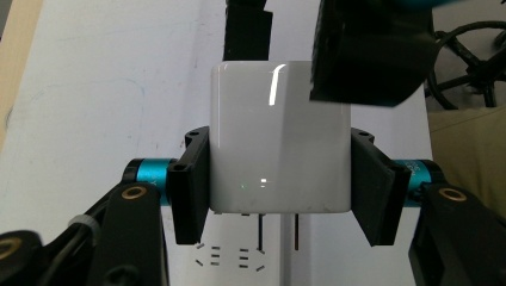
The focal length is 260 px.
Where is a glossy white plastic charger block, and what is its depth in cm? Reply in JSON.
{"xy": [279, 134], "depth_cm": 7.3}
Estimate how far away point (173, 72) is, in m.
0.310
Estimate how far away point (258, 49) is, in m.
0.131
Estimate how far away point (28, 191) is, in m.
0.313
